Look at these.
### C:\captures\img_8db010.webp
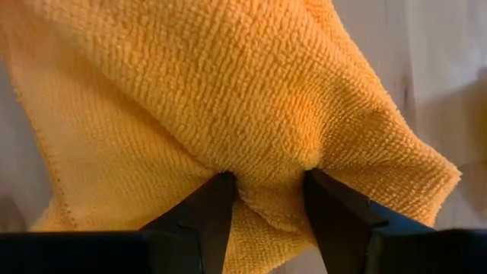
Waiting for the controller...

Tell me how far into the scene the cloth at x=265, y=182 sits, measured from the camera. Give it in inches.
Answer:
3.9
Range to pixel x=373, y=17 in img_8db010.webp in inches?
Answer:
3.8
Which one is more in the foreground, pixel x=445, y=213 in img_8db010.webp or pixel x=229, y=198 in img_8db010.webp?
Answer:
pixel x=229, y=198 in img_8db010.webp
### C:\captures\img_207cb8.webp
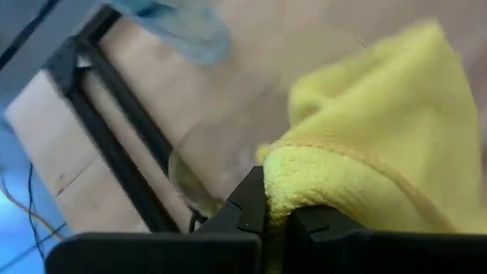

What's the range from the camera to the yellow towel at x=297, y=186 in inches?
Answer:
3.0
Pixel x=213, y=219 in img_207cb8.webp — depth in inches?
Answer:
2.5
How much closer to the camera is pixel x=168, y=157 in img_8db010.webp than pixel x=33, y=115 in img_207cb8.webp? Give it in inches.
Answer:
11.9
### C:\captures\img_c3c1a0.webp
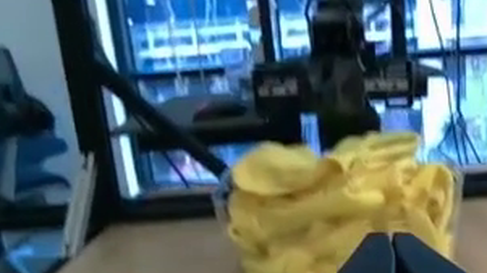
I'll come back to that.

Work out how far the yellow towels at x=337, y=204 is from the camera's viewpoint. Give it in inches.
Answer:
19.4
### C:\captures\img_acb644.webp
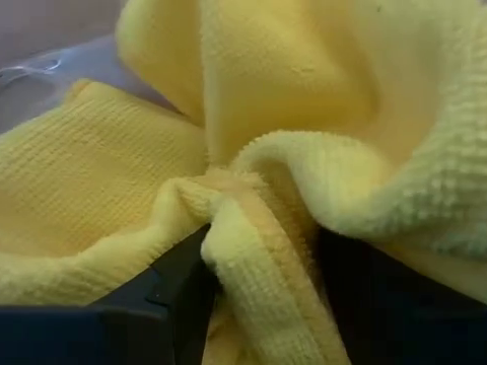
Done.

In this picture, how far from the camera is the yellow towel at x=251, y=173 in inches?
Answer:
3.8
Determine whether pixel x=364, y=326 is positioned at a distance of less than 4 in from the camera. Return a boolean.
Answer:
true
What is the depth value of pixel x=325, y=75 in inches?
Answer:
3.8
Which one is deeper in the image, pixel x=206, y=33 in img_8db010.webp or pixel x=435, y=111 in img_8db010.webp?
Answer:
pixel x=435, y=111 in img_8db010.webp
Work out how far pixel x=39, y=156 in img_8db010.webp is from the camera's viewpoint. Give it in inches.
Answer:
4.0
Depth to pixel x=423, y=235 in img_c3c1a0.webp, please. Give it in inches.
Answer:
19.3
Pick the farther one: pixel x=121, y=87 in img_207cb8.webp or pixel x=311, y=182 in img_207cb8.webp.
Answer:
pixel x=121, y=87 in img_207cb8.webp
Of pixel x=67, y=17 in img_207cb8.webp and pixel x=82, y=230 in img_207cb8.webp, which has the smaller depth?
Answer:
pixel x=82, y=230 in img_207cb8.webp
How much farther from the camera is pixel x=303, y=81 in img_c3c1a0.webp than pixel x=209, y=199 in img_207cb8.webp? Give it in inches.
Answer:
11.4
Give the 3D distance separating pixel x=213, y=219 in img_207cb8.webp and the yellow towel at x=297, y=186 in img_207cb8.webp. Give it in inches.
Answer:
1.0
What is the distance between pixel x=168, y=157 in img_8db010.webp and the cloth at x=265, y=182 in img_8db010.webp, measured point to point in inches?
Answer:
1.5
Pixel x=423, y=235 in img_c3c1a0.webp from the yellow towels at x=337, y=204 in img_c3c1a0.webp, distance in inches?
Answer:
3.6
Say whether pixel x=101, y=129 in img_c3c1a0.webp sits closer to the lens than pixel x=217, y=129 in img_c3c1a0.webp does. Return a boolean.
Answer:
true
